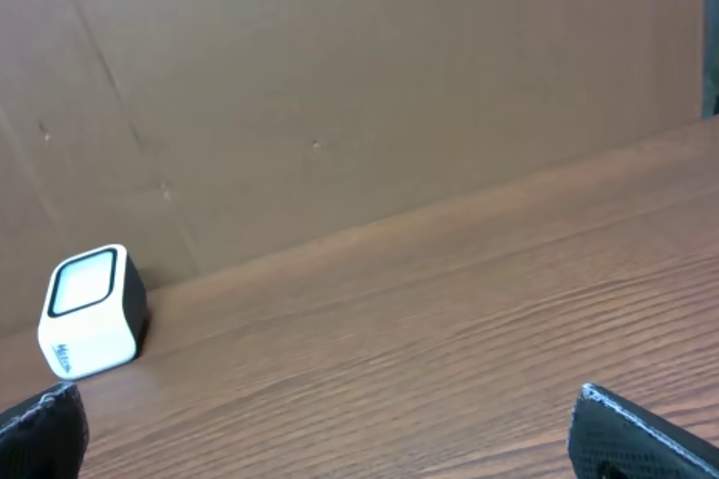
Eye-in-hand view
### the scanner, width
11.4 cm.

